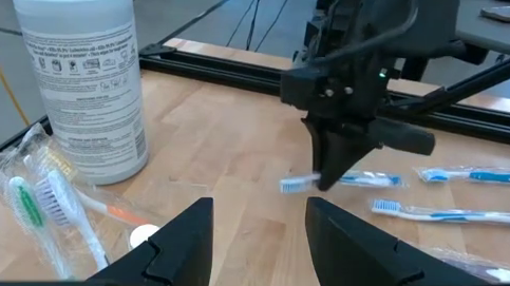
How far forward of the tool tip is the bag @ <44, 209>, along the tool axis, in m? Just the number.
0.055
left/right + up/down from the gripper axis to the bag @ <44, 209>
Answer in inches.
left by 4.0 / down by 1.3
